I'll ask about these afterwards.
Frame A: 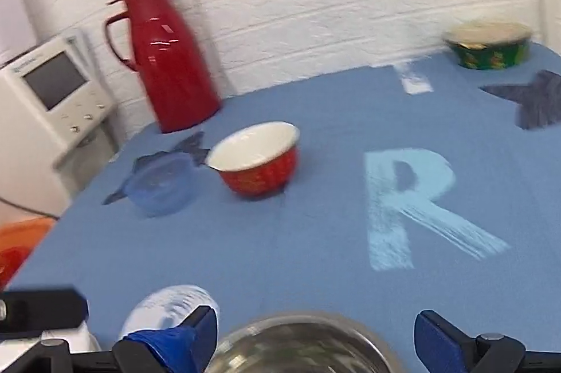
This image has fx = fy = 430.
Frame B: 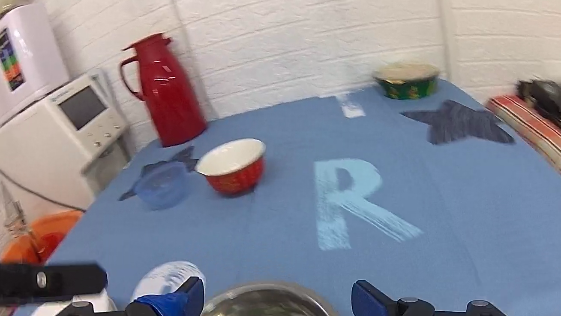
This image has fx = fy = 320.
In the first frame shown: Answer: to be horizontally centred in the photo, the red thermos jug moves right.
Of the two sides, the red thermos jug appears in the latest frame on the left.
